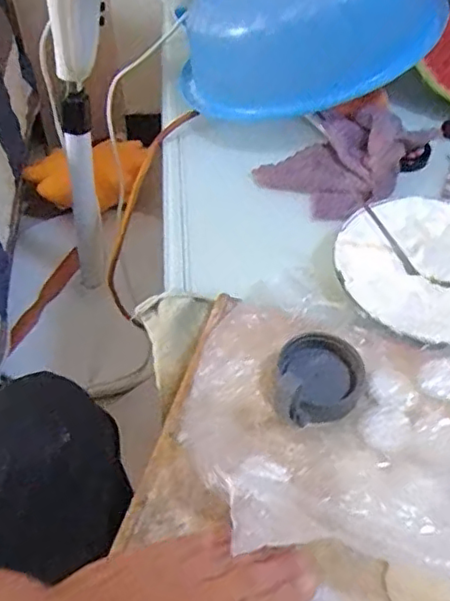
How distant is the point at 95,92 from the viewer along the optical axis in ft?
4.422

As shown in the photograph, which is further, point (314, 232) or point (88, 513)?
point (314, 232)

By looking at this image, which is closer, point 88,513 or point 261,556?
point 261,556

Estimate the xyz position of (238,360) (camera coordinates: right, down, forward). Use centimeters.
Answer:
(1.1, 5.2, 54.2)

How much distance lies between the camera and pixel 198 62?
0.812 m

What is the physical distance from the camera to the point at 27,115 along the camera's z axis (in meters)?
1.370

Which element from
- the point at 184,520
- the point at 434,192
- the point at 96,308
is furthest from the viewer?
the point at 96,308

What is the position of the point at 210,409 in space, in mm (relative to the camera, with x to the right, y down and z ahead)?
(-12, 90, 514)

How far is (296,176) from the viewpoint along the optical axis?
2.461ft

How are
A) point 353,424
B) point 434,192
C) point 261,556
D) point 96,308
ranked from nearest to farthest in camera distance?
point 261,556 → point 353,424 → point 434,192 → point 96,308

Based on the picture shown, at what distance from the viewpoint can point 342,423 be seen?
0.514 metres

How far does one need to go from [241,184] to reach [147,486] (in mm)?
411

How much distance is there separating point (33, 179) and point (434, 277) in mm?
987

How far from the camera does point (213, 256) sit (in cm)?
70.6

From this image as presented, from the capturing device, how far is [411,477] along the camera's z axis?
448 millimetres

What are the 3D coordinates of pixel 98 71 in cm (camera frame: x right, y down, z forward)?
(-27.9, -50.5, 133.6)

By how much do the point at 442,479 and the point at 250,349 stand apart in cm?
18.2

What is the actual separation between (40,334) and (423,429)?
83.4 cm

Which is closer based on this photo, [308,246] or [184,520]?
[184,520]

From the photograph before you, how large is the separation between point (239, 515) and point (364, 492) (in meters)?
0.085

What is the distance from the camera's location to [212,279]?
687mm

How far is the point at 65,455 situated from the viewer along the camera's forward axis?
461 mm

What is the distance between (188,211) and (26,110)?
812 mm
